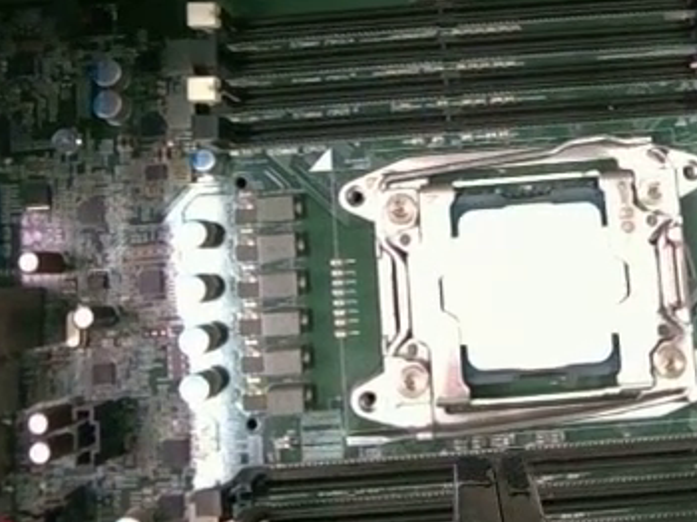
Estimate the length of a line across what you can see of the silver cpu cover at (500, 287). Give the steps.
Actual size ≈ 8.3 cm
Edge pixels: (380, 298), (684, 272)
Size in the image = √((684 - 380)² + (298 - 272)²) = 305 px
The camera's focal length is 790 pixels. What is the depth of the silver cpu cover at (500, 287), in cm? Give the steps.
Depth = focal length · actual size / size in the image = 790 · 8.3 / 305 = 21.5 cm
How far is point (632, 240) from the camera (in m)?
0.213
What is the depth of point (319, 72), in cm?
22.5
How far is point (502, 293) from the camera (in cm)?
21.1
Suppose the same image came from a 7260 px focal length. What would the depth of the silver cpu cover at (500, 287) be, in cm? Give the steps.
Depth = focal length · actual size / size in the image = 7260 · 8.3 / 305 = 197.6 cm
